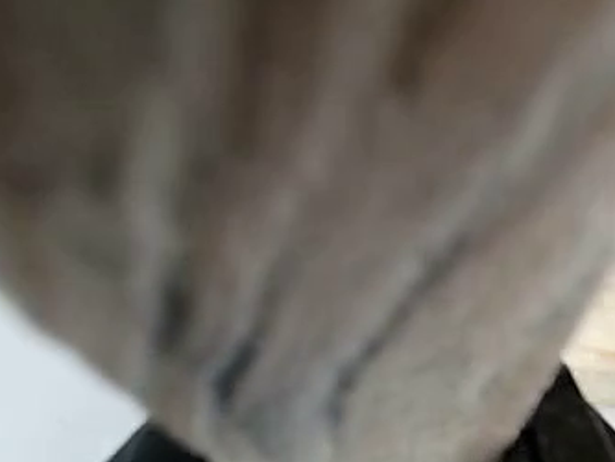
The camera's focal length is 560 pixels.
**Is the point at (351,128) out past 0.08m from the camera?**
No

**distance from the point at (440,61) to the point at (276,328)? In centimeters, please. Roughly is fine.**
3cm

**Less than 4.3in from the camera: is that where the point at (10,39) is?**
Yes

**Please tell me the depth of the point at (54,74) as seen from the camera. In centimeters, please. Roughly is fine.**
5cm

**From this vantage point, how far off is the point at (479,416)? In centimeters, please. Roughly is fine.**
6cm

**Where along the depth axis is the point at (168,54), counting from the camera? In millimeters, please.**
45mm

